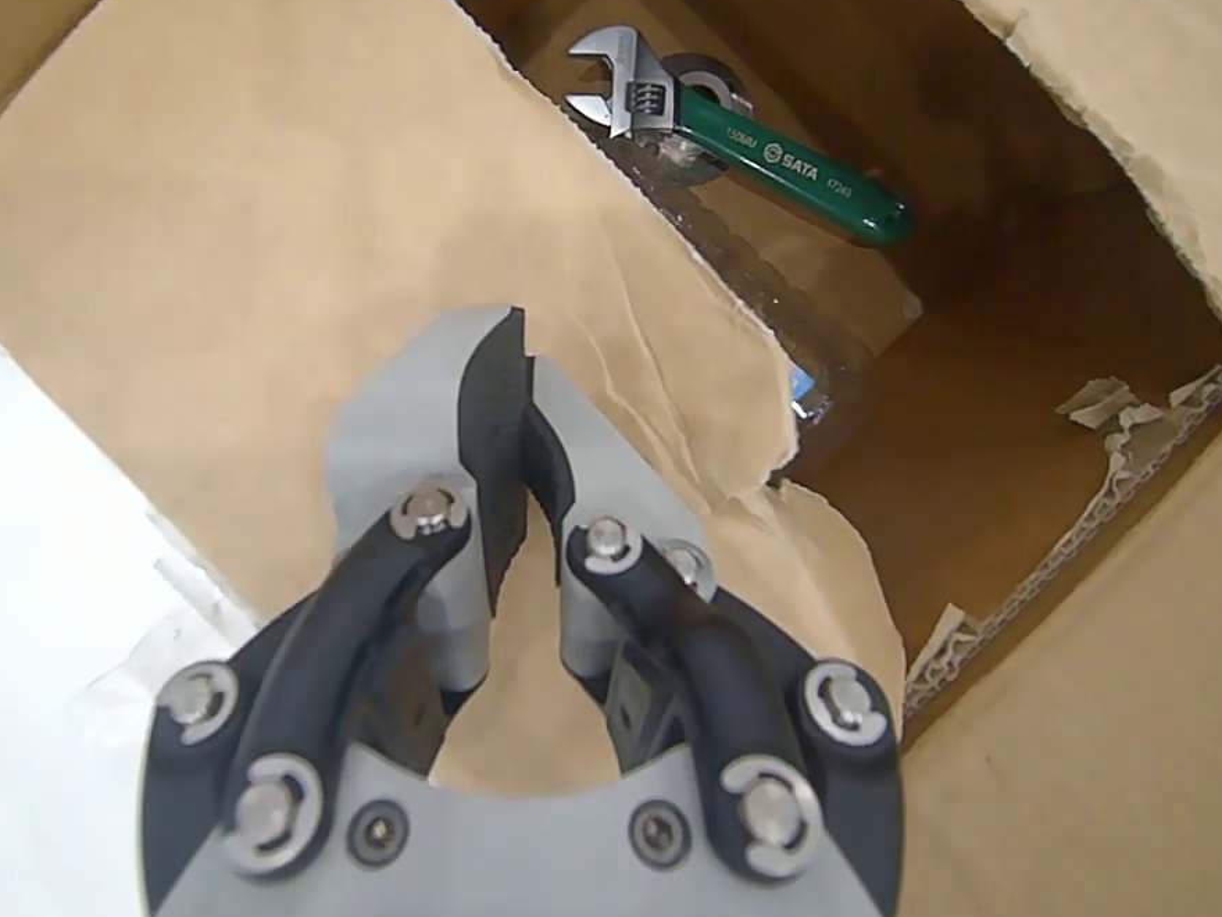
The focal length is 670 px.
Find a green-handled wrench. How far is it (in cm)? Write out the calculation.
Position in the image: (646, 100)
Opposite edges: (570, 49), (881, 245)
Span in pixels = sqrt((881 - 570)^2 + (245 - 49)^2) = 368 px
Actual span ≈ 15.9 cm
Distance from the camera = focal length * actual span / span in pixels = 670 * 15.9 / 368 = 28.9 cm
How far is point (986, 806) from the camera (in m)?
0.14
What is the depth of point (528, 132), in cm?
13.2
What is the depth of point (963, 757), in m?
0.14
